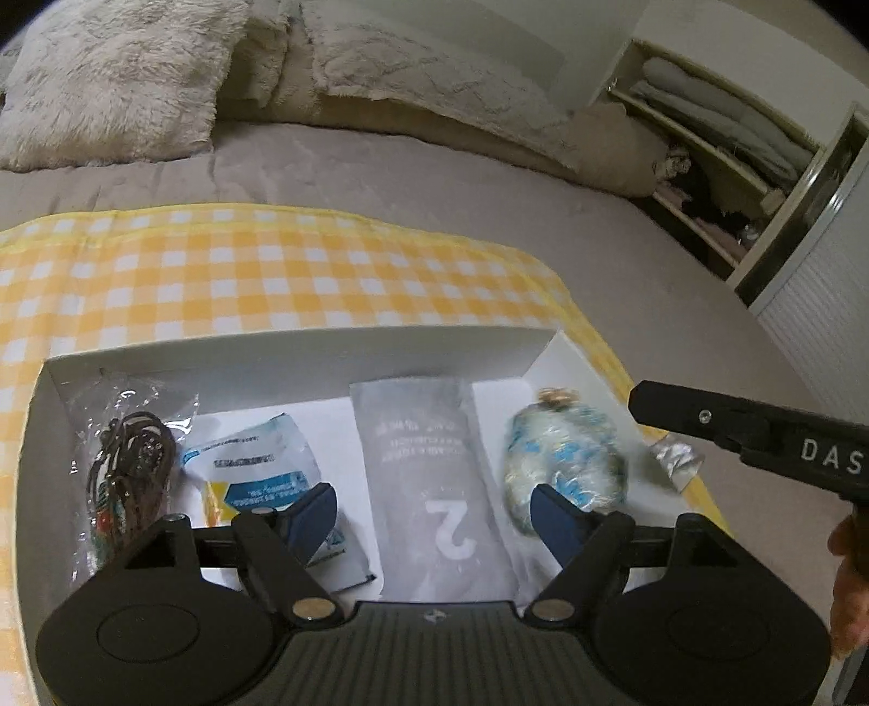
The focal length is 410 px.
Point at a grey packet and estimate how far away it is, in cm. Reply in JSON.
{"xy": [435, 528], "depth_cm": 17.3}
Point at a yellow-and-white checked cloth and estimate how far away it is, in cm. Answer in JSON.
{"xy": [115, 278], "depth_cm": 21.5}
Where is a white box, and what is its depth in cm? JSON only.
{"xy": [249, 378], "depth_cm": 18.8}
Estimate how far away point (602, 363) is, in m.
0.388
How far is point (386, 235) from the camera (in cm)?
37.3
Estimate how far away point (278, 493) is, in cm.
17.0
